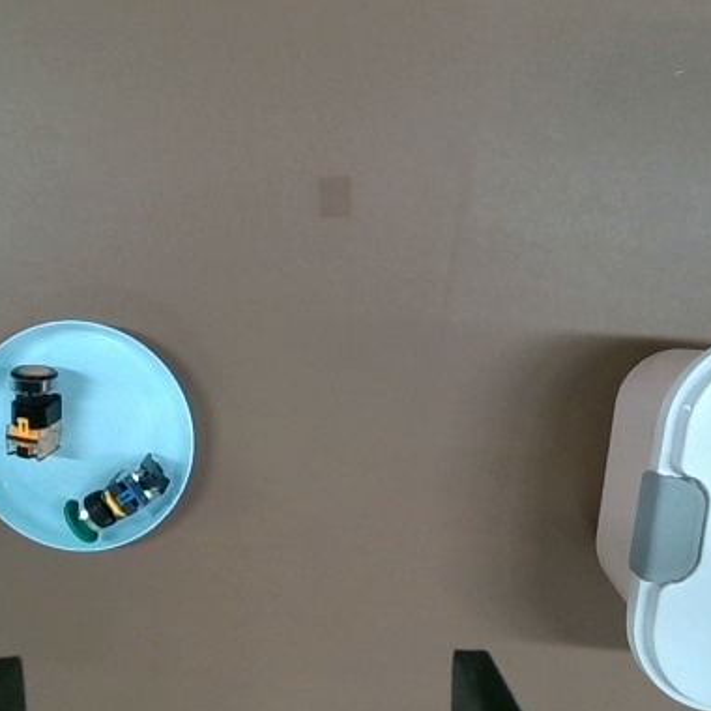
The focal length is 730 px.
Query: Along the approach vector, what's the offset from the TCP to the light blue plate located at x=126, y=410?
Result: 41.5 cm
Query: How far should the fingers shift up or down, in the wrist frame, to be in line with the light blue plate?
Result: Up 1.4 cm
Query: is the light blue plate left of the jaws
Yes or no?
Result: Yes
